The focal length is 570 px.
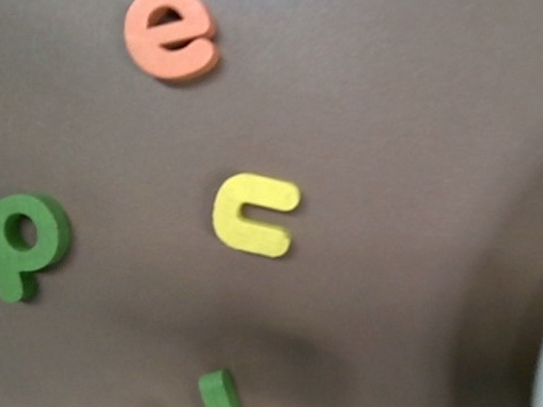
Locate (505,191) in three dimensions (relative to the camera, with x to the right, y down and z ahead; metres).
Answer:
(0.072, -0.004, 0.168)

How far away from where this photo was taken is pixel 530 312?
0.560 feet

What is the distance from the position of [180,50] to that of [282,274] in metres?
0.074

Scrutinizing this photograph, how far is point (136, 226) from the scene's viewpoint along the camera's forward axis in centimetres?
18.2

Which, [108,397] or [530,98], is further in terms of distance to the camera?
[108,397]

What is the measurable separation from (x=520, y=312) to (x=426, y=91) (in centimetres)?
7.5

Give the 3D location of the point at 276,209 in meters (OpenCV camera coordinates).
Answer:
(0.002, 0.002, 0.177)

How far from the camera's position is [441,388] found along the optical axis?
176mm

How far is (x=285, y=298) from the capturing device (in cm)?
17.9

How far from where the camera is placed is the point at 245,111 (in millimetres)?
175

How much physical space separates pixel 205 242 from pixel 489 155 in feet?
0.301

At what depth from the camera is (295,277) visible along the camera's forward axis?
17.8 centimetres

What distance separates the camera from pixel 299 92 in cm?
17.3

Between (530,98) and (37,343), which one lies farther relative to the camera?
(37,343)

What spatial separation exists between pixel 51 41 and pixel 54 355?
0.100 m

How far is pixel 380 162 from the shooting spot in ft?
0.565

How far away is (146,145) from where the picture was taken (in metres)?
0.179

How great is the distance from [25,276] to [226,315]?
0.064 meters

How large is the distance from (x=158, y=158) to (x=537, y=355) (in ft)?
0.444

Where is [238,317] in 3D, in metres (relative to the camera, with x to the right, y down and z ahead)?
(-0.010, 0.037, 0.181)
